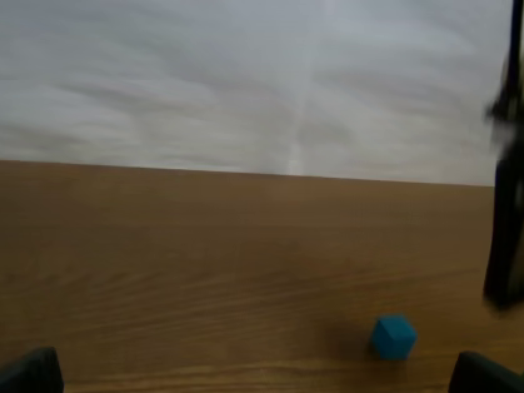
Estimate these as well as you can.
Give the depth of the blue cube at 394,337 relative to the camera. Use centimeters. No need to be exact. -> 35 cm
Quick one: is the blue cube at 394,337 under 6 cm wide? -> yes
